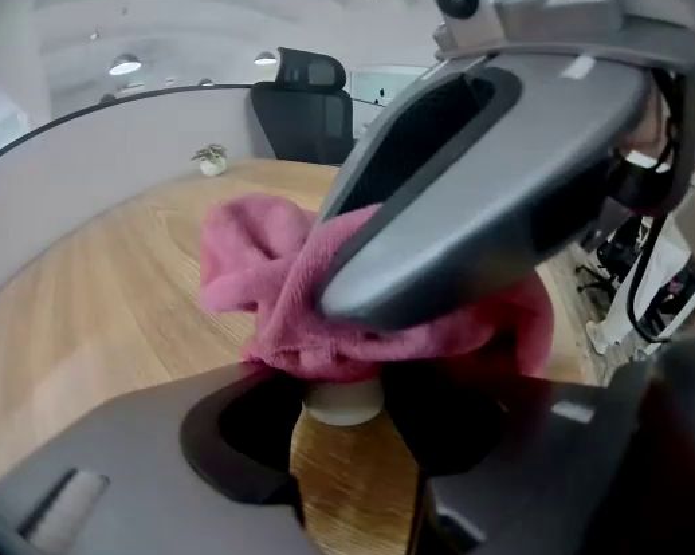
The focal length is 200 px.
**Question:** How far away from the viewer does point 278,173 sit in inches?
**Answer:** 16.1 inches

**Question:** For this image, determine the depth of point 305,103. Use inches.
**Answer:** 24.4 inches

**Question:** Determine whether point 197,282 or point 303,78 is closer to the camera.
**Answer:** point 197,282

